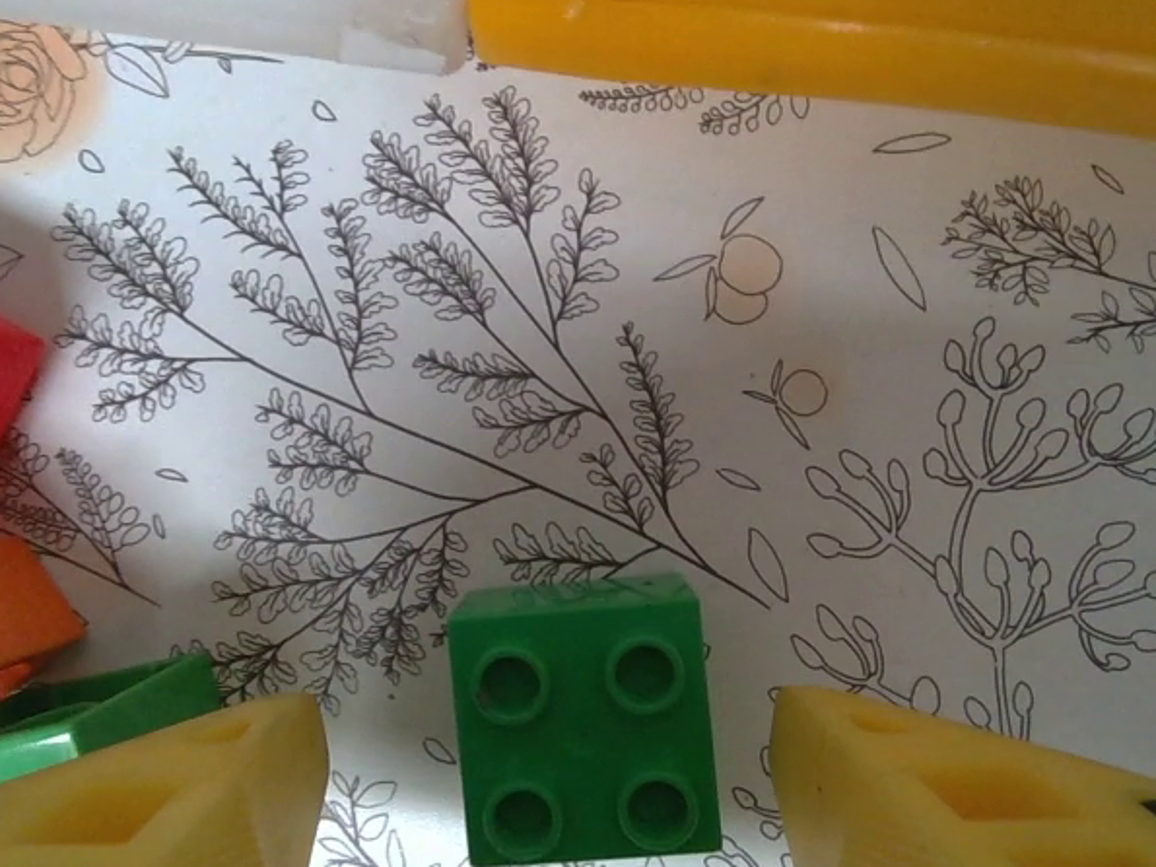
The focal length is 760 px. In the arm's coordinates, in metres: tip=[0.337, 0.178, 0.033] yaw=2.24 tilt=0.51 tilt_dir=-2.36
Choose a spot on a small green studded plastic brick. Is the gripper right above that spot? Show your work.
Small green studded plastic brick: pixel (579, 679)
Spot straight below the gripper: (549, 726)
Offset right in the image ≈ 0.004 m
Offset up in the image ≈ 0.006 m
Image right, in the arm's axes = (cos(yaw), sin(yaw)) = (cos(2.24), sin(2.24)) = (-0.620, 0.784)
Image up, in the arm's axes = (-sin(yaw), cos(yaw)) = (-0.784, -0.620)
Move = offset right × image right + offset up × image up = 0.004 × (-0.620, 0.784) + 0.006 × (-0.784, -0.620) = (-0.007, -0.001) m
Goal = tip + move = (0.337, 0.178) + (-0.007, -0.001) = (0.330, 0.177) m
Length of the move = √((-0.007)² + (-0.001)²) = 0.007 m
Lined up (within 0.02 m)? 0.007 < 0.02, so yes
